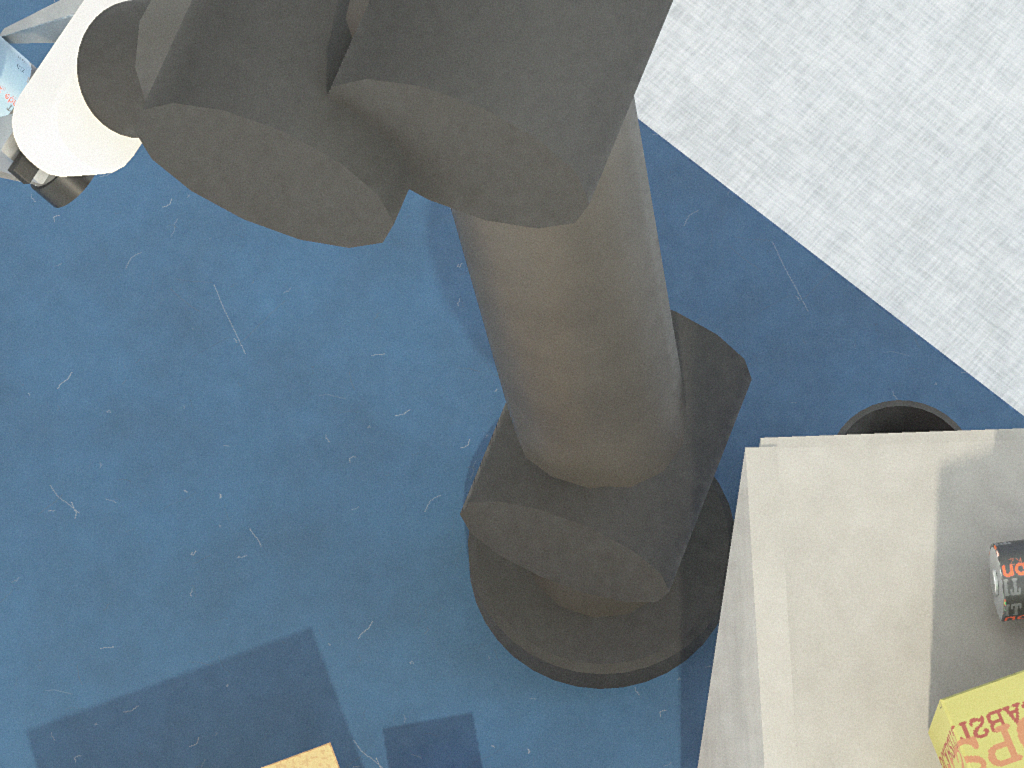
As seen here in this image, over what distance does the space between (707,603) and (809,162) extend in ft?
3.46

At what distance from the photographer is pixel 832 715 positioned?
1242 mm

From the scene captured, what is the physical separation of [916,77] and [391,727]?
1157 millimetres

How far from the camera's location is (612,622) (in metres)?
1.88

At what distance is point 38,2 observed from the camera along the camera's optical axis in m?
2.04

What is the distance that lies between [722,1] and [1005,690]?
5.837 ft

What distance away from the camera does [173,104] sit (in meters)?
1.35

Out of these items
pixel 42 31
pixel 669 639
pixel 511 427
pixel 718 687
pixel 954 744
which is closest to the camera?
pixel 954 744

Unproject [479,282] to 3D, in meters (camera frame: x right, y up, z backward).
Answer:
(-0.013, 0.041, -1.525)

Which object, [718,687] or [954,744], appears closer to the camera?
[954,744]

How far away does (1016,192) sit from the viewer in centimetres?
287.8

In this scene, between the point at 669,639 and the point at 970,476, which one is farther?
the point at 669,639

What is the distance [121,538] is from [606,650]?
259 millimetres

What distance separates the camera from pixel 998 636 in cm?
125.1

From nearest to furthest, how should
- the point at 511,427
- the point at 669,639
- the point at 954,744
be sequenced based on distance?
1. the point at 954,744
2. the point at 511,427
3. the point at 669,639

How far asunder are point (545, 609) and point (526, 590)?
0.01m

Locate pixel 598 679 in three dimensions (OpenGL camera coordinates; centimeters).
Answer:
(4.3, -14.7, -188.1)

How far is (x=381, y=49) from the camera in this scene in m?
1.32

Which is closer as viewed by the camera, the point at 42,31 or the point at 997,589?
the point at 997,589

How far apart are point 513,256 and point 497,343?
0.12 m

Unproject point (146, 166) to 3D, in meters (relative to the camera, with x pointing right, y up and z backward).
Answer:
(-0.194, 0.115, -2.003)

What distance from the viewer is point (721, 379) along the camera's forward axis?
5.692ft

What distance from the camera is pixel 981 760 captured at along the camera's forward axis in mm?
1193
